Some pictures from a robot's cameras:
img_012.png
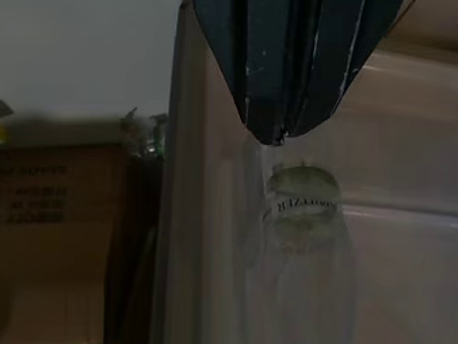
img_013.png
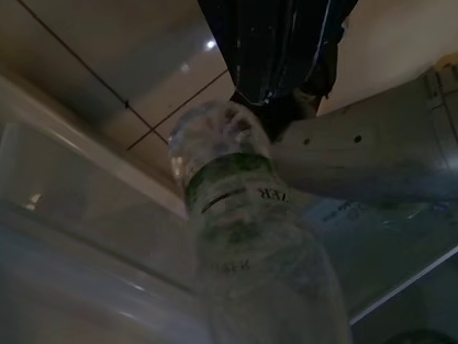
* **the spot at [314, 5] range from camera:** 8 centimeters
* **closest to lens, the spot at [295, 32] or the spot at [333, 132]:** the spot at [295, 32]
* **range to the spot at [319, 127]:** 37 centimeters
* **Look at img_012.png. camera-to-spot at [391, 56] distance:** 73 centimeters
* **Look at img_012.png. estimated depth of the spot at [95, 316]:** 65 centimeters
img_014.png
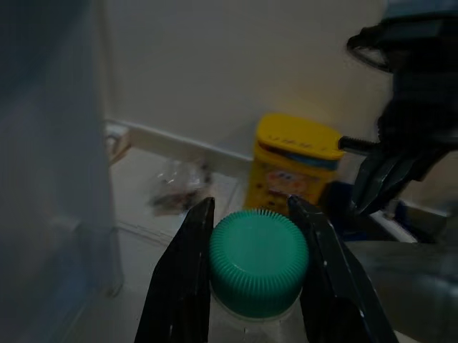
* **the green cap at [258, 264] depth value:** 7 centimeters
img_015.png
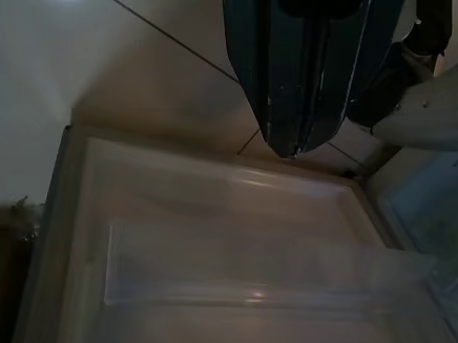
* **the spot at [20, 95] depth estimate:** 60 centimeters
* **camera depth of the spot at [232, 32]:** 8 centimeters
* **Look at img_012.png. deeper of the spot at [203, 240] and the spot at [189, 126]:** the spot at [189, 126]
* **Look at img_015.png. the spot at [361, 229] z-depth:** 70 centimeters
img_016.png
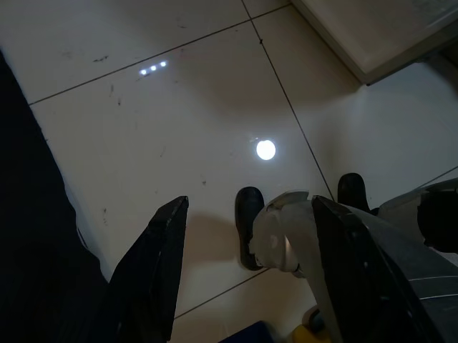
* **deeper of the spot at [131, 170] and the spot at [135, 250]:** the spot at [131, 170]
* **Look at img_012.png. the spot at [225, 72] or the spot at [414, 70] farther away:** the spot at [414, 70]
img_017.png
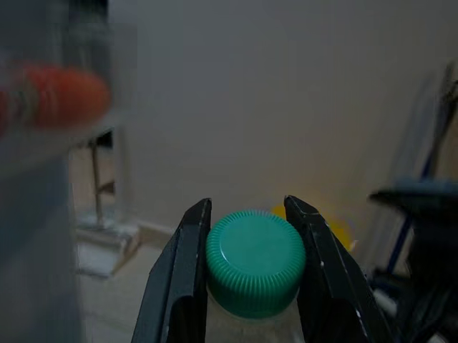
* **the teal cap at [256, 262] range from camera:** 7 centimeters
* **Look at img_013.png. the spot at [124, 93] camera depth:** 64 centimeters
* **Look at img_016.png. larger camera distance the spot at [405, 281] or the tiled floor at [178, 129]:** the tiled floor at [178, 129]
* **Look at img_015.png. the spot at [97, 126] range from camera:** 65 centimeters
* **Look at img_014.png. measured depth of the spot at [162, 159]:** 102 centimeters
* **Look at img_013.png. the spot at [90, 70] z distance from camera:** 61 centimeters
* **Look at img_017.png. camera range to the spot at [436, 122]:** 77 centimeters
